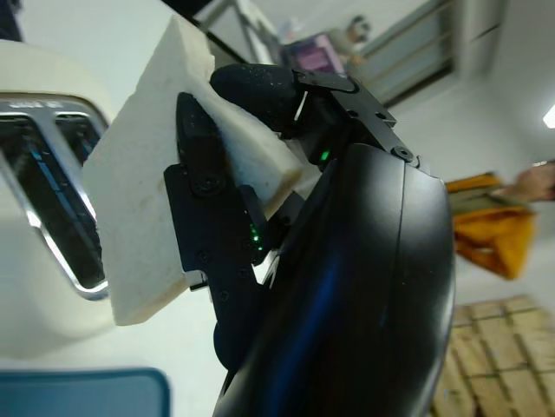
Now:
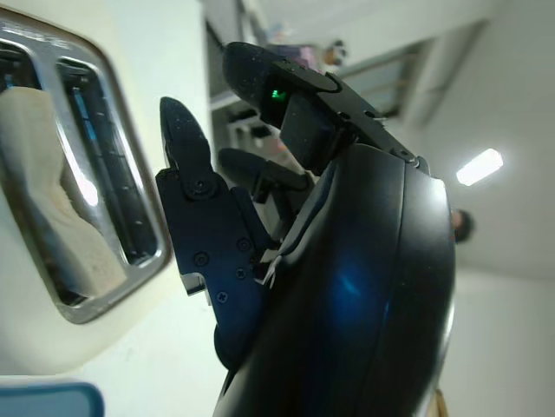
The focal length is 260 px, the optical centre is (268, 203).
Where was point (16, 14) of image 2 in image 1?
[19, 92]
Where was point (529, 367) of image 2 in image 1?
out of view
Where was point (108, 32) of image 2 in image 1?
[94, 85]
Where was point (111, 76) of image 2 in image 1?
[101, 118]
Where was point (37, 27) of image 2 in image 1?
[36, 97]
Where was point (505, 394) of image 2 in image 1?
out of view
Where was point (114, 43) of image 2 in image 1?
[100, 92]
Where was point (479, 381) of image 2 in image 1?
out of view
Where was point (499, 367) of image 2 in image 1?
out of view
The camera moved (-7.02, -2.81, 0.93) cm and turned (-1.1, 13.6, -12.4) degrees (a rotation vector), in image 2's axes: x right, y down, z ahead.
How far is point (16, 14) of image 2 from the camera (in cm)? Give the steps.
Match in image 1: (19, 92)
Lens distortion: too large to triangulate
Depth by eye ≈ 13.6 cm
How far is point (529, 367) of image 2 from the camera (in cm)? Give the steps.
Match in image 1: out of view, so can't triangulate
Depth by eye ≈ 214.8 cm
